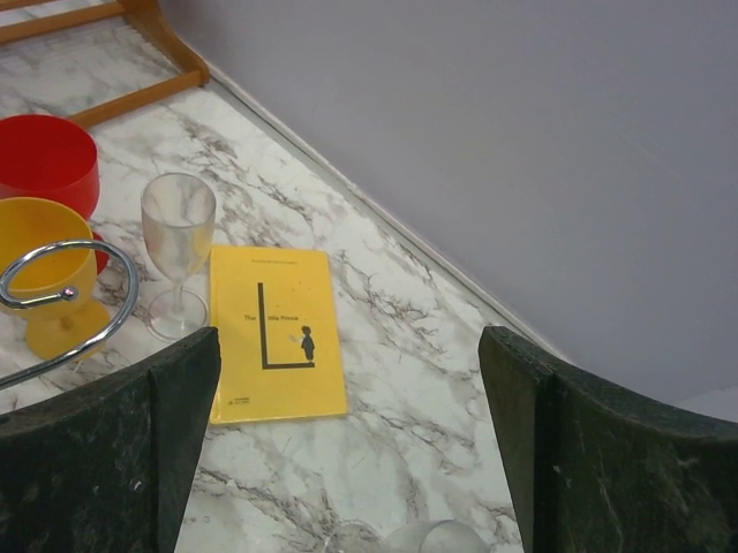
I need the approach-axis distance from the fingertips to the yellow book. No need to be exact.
roughly 9 inches
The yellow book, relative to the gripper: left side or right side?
left
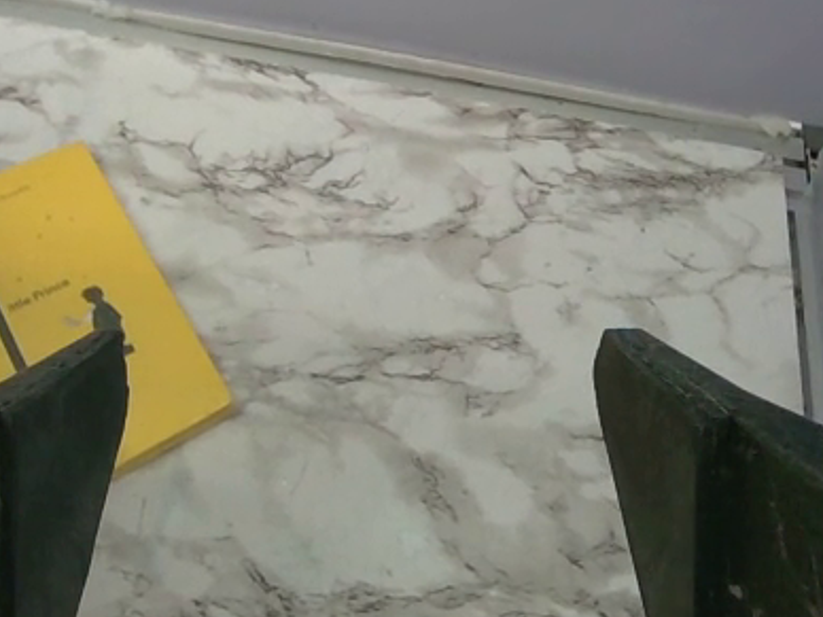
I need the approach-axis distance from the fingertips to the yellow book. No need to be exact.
roughly 9 inches
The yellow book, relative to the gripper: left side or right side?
left
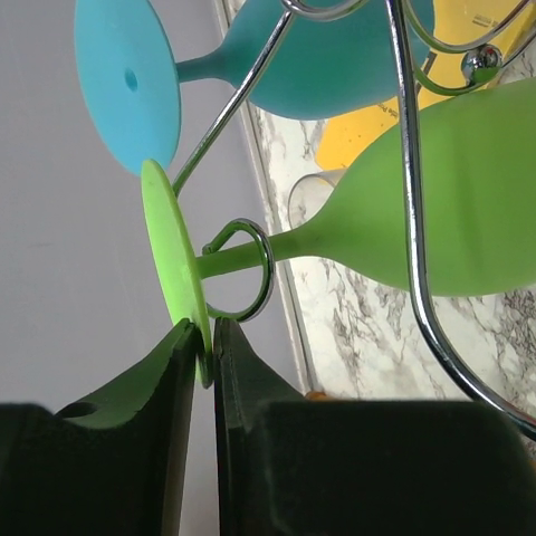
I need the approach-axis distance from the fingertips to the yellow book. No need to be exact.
roughly 12 inches
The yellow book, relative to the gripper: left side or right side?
right
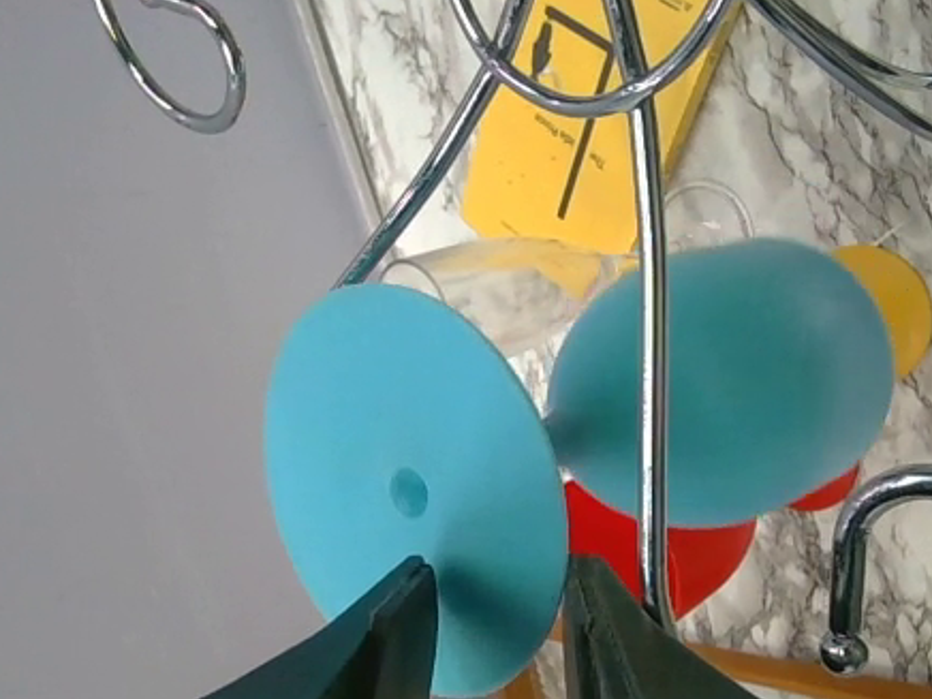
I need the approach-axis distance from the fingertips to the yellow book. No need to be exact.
roughly 16 inches
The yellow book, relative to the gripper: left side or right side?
right
